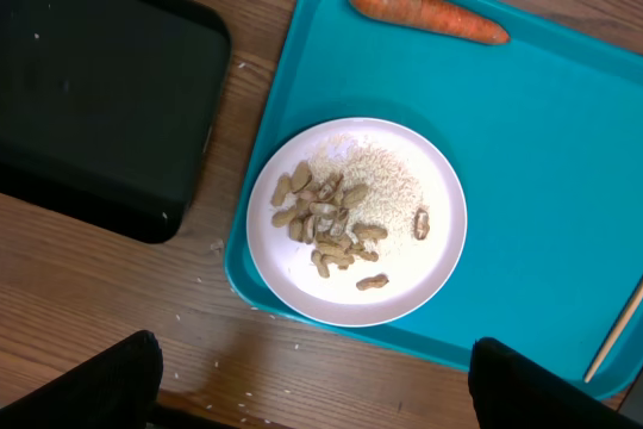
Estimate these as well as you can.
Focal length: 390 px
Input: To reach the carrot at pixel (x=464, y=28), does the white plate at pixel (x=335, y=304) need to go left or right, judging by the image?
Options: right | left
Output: right
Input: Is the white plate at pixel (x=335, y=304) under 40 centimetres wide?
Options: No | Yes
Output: Yes
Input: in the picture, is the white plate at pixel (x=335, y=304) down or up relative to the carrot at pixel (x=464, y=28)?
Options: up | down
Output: down
